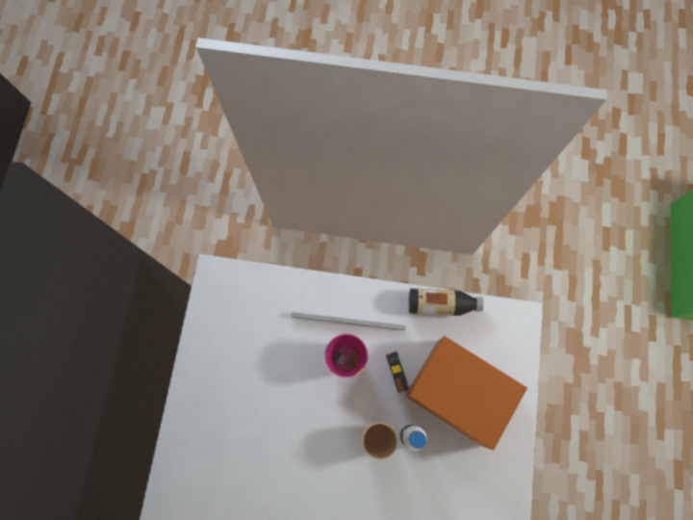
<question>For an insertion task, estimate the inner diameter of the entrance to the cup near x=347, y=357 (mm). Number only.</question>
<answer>79</answer>
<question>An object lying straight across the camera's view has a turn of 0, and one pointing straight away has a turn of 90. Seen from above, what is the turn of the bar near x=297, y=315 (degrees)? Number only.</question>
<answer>7</answer>
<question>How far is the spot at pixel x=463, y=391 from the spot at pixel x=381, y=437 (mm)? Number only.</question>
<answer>194</answer>
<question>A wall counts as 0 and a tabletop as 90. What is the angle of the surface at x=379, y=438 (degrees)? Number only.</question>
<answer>90</answer>
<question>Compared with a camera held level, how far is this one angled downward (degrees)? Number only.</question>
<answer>75</answer>
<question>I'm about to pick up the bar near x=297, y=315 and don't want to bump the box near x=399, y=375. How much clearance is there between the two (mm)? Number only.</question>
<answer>48</answer>
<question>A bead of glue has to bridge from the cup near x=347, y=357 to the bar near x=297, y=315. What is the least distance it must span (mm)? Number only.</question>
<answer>42</answer>
